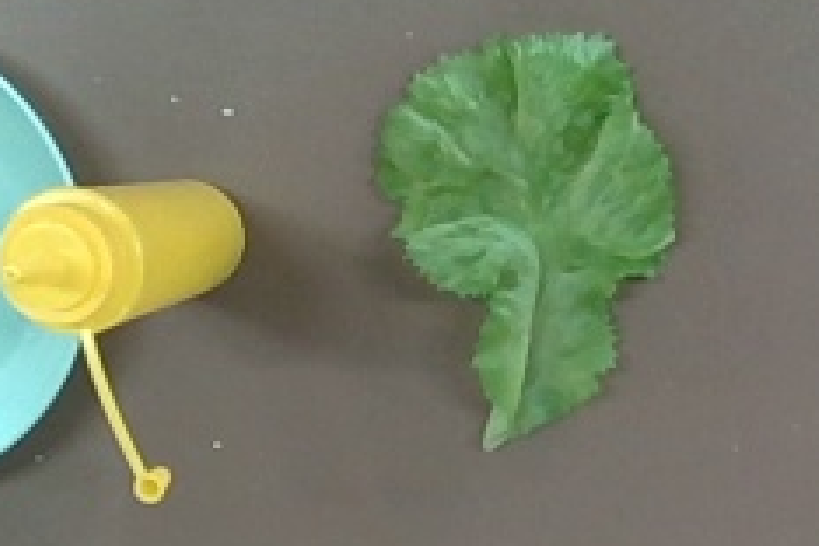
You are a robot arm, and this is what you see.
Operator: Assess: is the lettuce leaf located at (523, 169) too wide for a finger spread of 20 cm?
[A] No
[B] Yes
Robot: A
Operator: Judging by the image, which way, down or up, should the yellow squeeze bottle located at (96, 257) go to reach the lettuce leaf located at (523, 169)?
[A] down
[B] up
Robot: B
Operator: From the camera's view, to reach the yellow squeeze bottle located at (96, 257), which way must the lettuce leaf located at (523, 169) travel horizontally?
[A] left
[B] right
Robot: A
